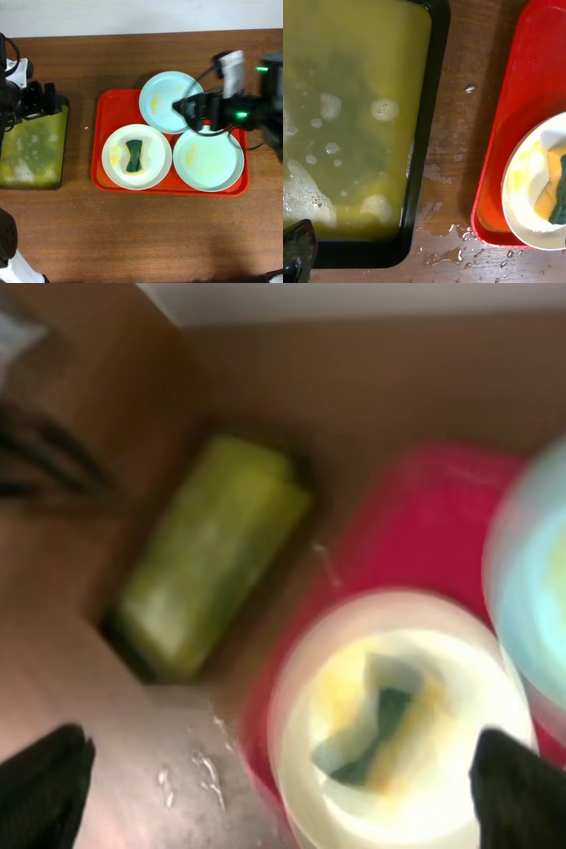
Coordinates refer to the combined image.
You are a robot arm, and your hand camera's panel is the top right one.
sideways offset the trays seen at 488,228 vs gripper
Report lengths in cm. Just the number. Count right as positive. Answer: 5.8
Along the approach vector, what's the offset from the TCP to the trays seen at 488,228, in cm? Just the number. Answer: 17.3
